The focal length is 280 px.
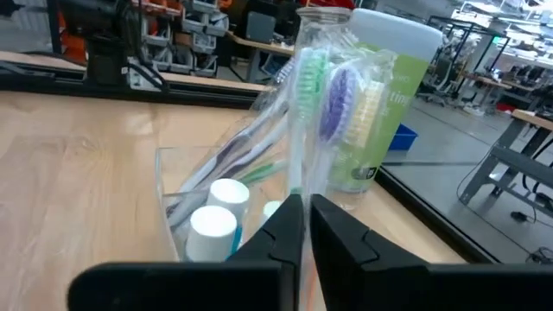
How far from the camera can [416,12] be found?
15.822ft

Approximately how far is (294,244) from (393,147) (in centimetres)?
315.5

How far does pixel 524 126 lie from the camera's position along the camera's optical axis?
2065 millimetres

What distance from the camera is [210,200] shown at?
0.149 m

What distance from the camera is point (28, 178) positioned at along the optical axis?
0.254 m

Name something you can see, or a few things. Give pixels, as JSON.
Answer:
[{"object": "wrapped toothbrush", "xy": [297, 130]}, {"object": "holder", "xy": [187, 187]}]

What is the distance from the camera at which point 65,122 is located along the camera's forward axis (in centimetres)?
35.1

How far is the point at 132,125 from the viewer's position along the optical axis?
0.385m

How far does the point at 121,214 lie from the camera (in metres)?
0.245

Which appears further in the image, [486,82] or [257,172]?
[486,82]

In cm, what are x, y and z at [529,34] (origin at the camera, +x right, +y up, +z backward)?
(402.7, 196.8, -444.3)

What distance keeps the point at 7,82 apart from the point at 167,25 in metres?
1.692

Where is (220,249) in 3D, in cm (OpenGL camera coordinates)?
(-2.6, -4.2, -12.8)

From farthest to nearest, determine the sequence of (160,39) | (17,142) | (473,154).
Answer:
(473,154)
(160,39)
(17,142)

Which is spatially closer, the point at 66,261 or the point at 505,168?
the point at 66,261

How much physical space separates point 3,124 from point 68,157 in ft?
0.322

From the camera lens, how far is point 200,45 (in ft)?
6.370

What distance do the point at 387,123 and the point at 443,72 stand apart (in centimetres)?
569.9
